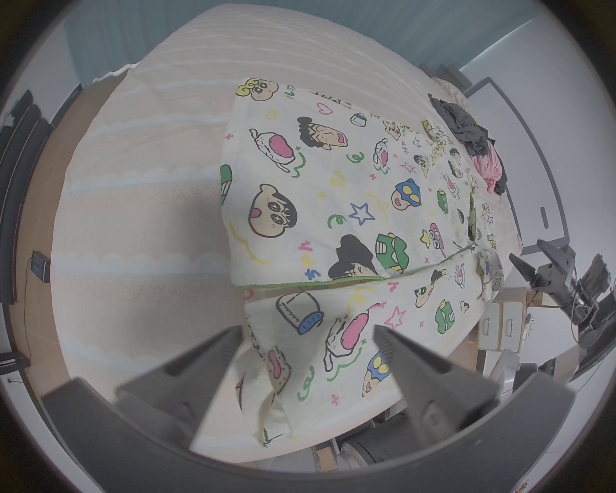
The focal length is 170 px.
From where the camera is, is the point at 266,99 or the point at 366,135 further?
the point at 366,135

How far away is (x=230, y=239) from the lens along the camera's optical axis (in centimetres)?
11.7

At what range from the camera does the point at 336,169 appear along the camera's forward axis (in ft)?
0.537

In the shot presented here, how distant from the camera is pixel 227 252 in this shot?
0.118 meters

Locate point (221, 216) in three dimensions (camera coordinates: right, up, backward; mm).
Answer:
(-67, 23, -122)

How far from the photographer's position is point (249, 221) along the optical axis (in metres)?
0.116

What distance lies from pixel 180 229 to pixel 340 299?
132 mm

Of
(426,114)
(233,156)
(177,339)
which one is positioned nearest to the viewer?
(177,339)

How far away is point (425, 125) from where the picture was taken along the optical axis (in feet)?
0.943

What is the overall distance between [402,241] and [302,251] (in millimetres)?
122

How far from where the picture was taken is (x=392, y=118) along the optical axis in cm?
24.3

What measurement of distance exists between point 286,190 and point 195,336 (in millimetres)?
136

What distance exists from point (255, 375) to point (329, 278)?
0.087m

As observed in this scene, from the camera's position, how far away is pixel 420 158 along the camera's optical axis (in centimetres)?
23.0

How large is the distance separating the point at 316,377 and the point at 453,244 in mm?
273

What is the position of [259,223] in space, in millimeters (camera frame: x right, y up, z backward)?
(-34, 17, -116)

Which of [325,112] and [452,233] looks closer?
[325,112]

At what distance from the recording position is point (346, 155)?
17.2 centimetres

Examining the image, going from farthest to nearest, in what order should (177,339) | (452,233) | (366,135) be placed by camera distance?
(452,233) → (366,135) → (177,339)

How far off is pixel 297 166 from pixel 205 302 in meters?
0.140

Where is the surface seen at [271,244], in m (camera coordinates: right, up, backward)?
(-0.024, 0.002, -0.111)

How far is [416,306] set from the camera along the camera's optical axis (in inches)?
6.13

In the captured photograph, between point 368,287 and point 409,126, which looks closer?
point 368,287
